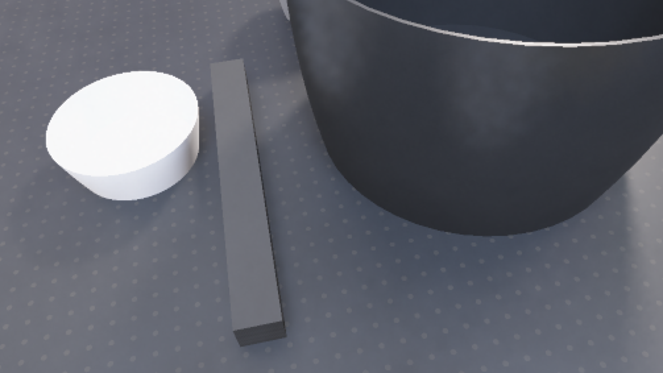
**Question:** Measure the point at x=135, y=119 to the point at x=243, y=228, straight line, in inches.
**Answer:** 5.8

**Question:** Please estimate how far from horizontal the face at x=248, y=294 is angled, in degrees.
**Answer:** 0

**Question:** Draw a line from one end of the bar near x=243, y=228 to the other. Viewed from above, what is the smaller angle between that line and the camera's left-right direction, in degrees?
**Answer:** 79

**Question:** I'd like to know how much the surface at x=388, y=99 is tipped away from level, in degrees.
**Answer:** 87

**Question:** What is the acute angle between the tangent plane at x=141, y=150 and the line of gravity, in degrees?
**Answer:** 90

